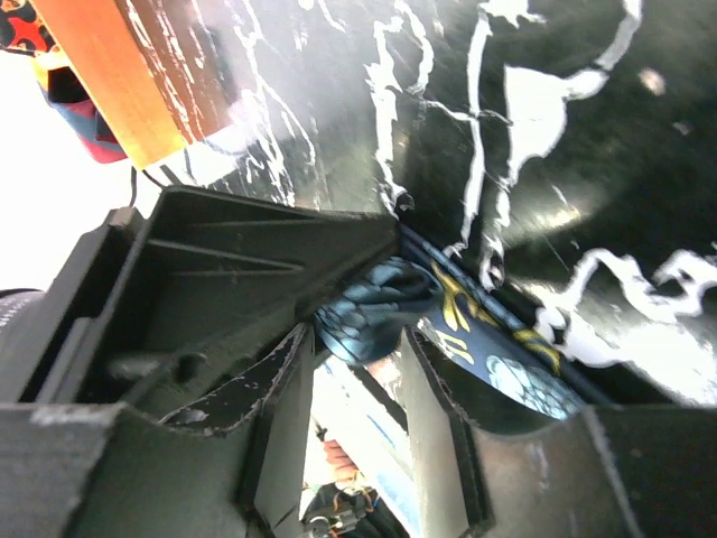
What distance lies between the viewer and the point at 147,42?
303mm

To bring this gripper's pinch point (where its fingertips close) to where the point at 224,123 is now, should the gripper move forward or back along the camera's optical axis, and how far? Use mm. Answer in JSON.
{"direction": "forward", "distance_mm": 116}

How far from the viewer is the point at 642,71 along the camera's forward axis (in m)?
0.066

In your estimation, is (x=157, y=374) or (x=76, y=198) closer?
(x=157, y=374)

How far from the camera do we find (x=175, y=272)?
0.142m

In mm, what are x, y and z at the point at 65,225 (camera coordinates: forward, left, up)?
(761, 521, 84)

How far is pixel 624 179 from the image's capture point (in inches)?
3.10

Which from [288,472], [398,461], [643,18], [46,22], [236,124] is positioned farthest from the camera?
[398,461]

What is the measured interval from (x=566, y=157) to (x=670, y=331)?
0.042 meters

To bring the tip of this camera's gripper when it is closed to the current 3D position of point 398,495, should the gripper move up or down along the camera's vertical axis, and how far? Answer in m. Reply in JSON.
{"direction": "down", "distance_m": 0.278}

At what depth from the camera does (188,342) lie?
12.7 centimetres

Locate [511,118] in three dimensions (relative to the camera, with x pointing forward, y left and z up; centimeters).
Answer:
(9.1, -3.1, 3.3)

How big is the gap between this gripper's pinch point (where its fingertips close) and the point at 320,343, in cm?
1.5

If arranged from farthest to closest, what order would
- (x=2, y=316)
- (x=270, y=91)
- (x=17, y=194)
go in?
(x=17, y=194) > (x=270, y=91) > (x=2, y=316)

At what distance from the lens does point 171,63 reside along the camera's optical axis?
11.09 inches

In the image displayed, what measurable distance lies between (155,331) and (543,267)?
4.36 inches

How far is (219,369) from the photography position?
0.125 metres

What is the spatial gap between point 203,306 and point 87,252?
41 millimetres

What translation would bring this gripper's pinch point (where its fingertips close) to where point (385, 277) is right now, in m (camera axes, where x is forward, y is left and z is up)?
(0.002, -0.010, 0.018)

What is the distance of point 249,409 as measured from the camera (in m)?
0.078

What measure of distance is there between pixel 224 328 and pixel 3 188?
2.492 feet

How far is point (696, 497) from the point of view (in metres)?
0.030

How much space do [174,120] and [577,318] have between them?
38.2 centimetres

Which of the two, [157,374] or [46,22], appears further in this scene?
[46,22]

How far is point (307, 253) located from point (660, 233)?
0.098 m

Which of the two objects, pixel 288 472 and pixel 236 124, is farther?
pixel 236 124

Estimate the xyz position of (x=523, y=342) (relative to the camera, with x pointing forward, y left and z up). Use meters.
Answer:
(0.133, -0.049, -0.021)
